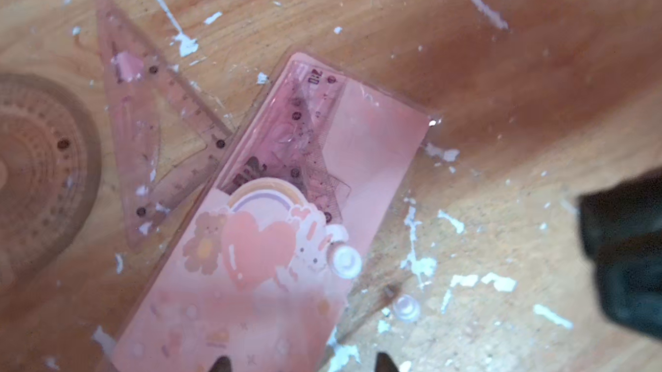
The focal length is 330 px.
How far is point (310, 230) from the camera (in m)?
0.157
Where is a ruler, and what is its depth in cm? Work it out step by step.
Position in the image: (143, 82)
Edges: (110, 119), (206, 106)
Size in the image = sqrt((206 - 110)**2 + (119 - 106)**2) = 97 px
Actual size ~ 4.7 cm
Distance = focal length * actual size / size in the image = 330 * 4.7 / 97 = 16.0 cm
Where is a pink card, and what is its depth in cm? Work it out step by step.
Position in the image: (250, 286)
Edges: (192, 216), (348, 292)
Size in the image = sqrt((348 - 192)**2 + (292 - 216)**2) = 174 px
Actual size ~ 8.0 cm
Distance = focal length * actual size / size in the image = 330 * 8.0 / 174 = 15.2 cm
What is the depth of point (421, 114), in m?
0.175
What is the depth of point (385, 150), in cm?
16.9
